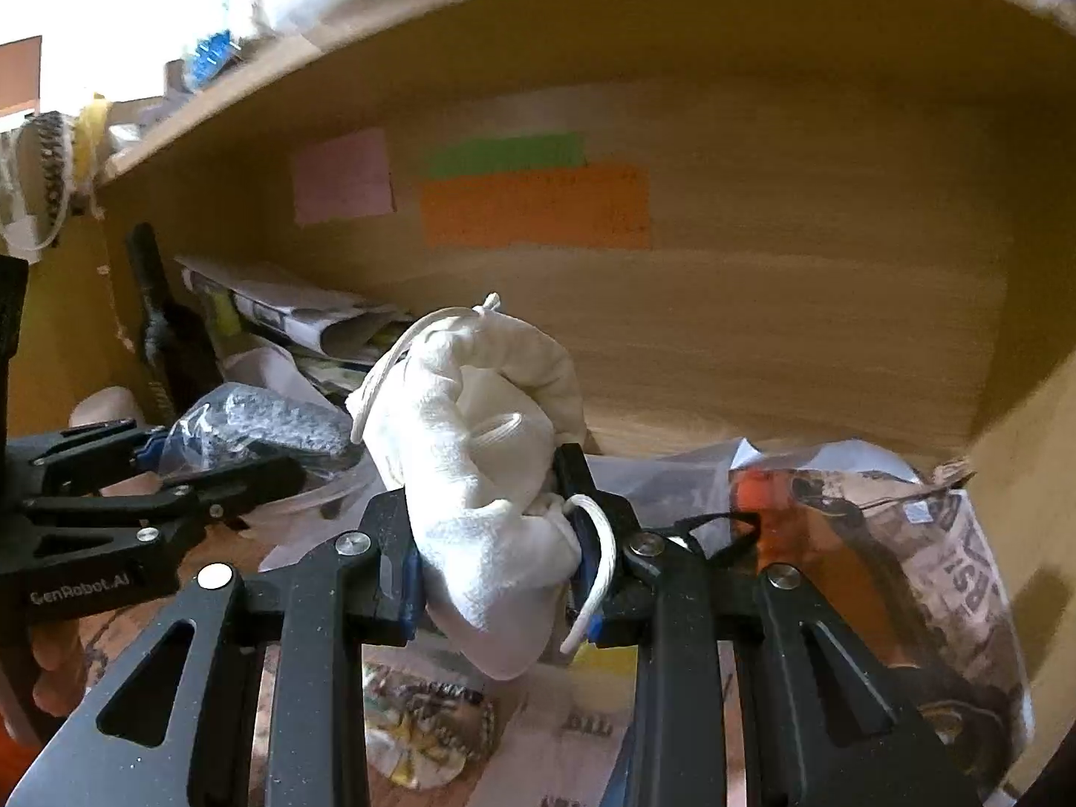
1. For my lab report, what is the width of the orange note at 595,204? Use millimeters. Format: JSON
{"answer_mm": 59}
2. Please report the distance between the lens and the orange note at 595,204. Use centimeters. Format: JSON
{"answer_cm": 33.6}
